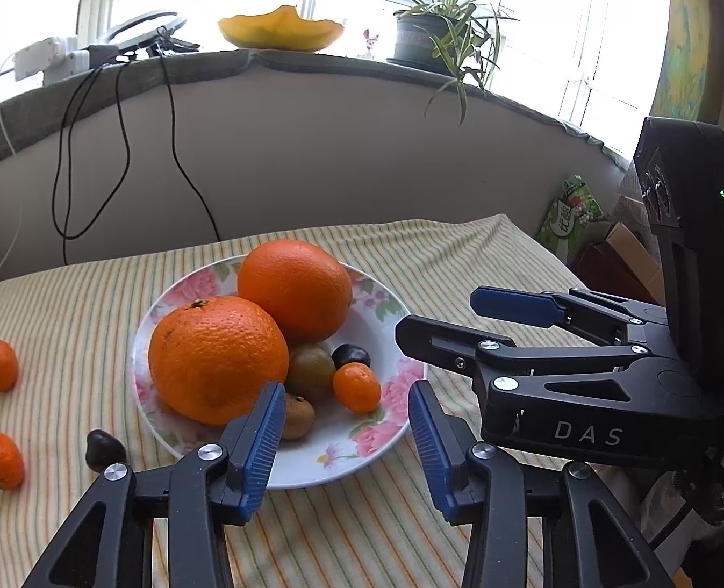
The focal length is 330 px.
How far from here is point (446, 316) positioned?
27.4cm

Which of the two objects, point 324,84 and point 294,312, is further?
point 324,84

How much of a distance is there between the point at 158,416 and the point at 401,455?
0.435 ft

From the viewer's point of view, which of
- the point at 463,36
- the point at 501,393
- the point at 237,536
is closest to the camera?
the point at 501,393

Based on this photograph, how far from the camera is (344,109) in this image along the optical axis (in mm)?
406

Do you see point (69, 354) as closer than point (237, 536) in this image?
No

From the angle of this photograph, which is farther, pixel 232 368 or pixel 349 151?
pixel 349 151

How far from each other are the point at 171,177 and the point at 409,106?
0.353 m

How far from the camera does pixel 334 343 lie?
22.0 centimetres

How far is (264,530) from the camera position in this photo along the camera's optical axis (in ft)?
0.408

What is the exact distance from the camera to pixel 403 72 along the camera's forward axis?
400 mm

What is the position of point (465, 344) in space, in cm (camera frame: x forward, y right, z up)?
(12.2, 4.0, -1.9)

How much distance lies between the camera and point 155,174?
34.3cm

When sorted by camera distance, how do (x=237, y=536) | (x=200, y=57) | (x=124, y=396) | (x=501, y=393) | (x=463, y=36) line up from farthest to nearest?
1. (x=463, y=36)
2. (x=200, y=57)
3. (x=124, y=396)
4. (x=237, y=536)
5. (x=501, y=393)

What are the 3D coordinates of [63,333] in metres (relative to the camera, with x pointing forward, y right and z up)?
(0.179, -0.235, -0.029)

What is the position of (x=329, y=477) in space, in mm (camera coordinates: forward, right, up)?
(127, -13, -80)

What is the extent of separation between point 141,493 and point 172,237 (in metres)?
0.434

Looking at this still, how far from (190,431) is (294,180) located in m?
0.385

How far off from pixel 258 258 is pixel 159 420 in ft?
0.356

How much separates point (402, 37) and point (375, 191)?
0.291 m

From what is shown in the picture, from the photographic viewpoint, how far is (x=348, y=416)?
172mm

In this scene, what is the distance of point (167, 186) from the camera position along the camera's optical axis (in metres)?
0.362

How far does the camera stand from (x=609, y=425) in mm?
63
